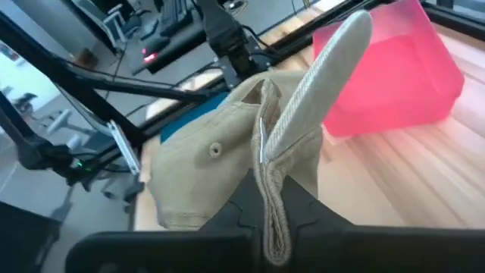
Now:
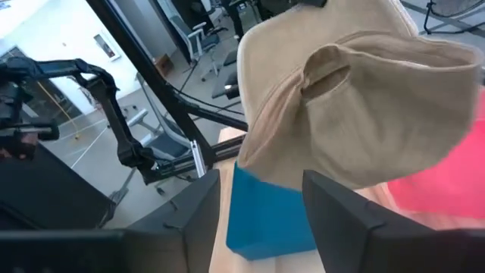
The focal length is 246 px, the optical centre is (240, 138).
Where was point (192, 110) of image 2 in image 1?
[98, 84]
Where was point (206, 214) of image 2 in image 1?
on the gripper
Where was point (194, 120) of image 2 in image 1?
[105, 97]
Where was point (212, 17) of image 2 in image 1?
[131, 1]
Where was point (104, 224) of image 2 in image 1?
[50, 247]
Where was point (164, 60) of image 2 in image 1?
[85, 55]
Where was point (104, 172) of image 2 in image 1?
[39, 191]
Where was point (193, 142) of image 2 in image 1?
[111, 123]
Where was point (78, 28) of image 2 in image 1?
out of view
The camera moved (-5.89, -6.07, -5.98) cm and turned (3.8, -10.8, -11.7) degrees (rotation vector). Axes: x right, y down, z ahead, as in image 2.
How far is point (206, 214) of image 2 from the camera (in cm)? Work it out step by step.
In image 1: it moves with the camera, so can't triangulate
Depth by eye ≈ 7.5 cm
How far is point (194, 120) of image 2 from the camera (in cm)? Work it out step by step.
In image 1: (105, 97)
Lens distortion: small
Corrected for the turn = (105, 97) rotated by (-3.8, 10.8, 11.7) degrees = (169, 96)
Parallax in x = 169 - 194 = -25 px
Pixels from centre = 169 - 240 = -71 px
Depth = (focal length × move right - pixels from centre × move ahead) / parallax = (246 × (-5.89) - (-71) × (-5.98)) / (-25) = (-1448.94 - 424.58) / (-25) = -1873.52 / (-25) = 74.9 cm
